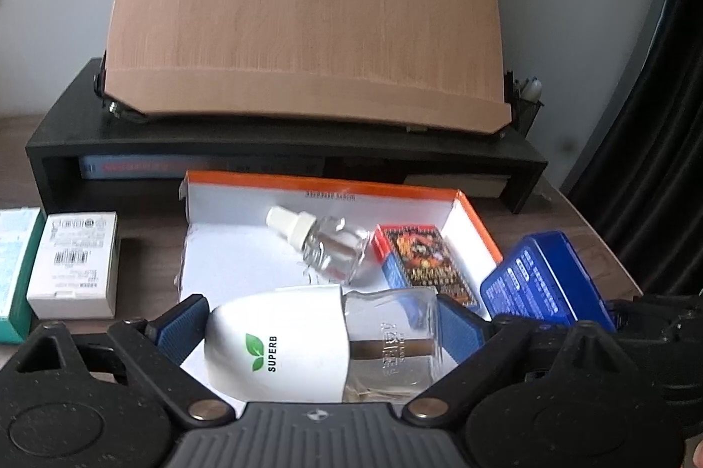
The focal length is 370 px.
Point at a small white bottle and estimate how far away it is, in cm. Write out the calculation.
Location: (331, 247)
Edge pixels: (268, 213), (361, 261)
Span in the image = √((361 - 268)² + (261 - 213)²) = 105 px
Real span ≈ 7.6 cm
Depth = focal length · real span / span in the image = 370 · 7.6 / 105 = 26.8 cm
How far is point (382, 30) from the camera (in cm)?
29.8
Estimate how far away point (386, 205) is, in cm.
29.3
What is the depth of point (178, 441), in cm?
5.2
